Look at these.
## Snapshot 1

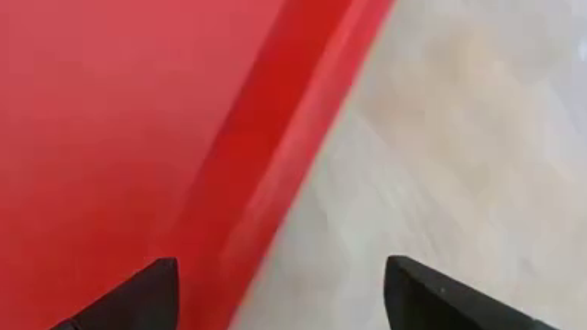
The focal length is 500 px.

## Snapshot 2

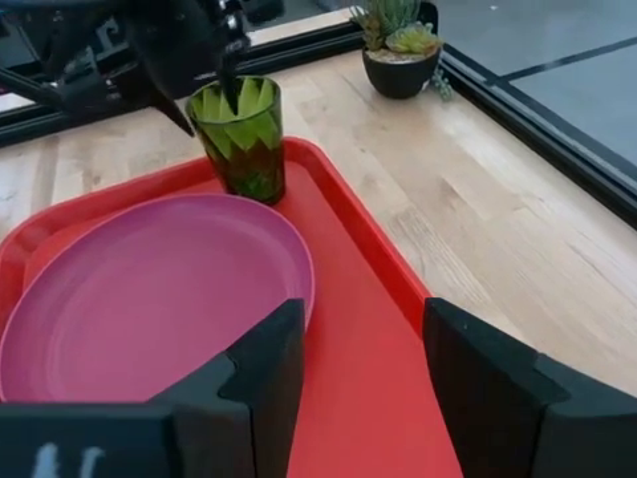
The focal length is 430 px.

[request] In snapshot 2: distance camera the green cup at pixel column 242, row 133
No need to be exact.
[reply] 39 cm
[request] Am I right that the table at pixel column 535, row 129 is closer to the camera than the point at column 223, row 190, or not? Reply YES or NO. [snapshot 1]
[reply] NO
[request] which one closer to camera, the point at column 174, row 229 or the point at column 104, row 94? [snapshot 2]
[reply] The point at column 104, row 94
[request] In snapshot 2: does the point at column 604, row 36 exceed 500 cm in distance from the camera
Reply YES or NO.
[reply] NO
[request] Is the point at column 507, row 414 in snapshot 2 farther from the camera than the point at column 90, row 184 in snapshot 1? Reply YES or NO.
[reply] NO
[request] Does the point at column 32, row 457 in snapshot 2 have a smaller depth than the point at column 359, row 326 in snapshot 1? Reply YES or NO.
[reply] YES
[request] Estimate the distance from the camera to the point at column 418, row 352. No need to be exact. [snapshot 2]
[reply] 33 cm
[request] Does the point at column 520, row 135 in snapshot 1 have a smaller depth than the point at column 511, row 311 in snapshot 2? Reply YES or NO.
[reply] YES
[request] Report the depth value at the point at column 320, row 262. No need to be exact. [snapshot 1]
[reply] 14 cm
